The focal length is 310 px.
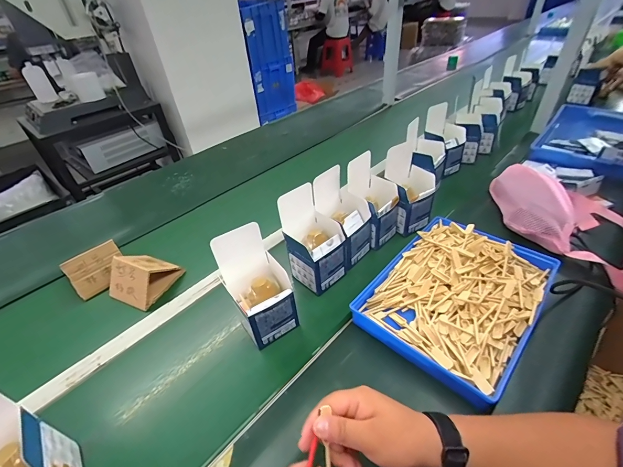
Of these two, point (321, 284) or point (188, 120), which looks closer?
point (321, 284)

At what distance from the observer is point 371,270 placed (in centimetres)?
73.6

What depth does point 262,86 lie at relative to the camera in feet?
7.86

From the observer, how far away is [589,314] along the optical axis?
51.0 centimetres

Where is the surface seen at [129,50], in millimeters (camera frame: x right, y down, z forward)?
(-1131, -1138, 1951)

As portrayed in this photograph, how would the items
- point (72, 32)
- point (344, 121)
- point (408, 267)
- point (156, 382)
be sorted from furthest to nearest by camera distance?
point (72, 32), point (344, 121), point (408, 267), point (156, 382)

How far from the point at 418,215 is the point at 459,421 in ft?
1.36

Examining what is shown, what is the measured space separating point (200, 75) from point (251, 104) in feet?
1.37

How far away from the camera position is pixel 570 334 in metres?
0.53

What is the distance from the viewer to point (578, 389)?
58.9cm

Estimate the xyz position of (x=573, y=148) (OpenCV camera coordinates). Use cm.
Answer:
(68.9, -22.4, 81.7)

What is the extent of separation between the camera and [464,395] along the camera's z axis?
16.15 inches

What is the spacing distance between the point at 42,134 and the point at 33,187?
58.3 cm

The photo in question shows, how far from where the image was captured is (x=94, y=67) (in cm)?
179.4

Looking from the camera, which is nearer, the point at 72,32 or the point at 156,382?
the point at 156,382

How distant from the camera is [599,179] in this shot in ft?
2.25

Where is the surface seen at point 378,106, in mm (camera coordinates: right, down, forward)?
(297, -561, 1384)

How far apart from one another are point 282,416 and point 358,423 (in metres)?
0.17

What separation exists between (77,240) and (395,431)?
87.5 cm

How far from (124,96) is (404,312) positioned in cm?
218.4

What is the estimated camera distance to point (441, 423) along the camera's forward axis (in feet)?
1.05

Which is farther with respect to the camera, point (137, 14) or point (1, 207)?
point (1, 207)

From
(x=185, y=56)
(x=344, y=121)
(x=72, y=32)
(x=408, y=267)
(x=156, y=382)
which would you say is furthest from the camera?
(x=185, y=56)
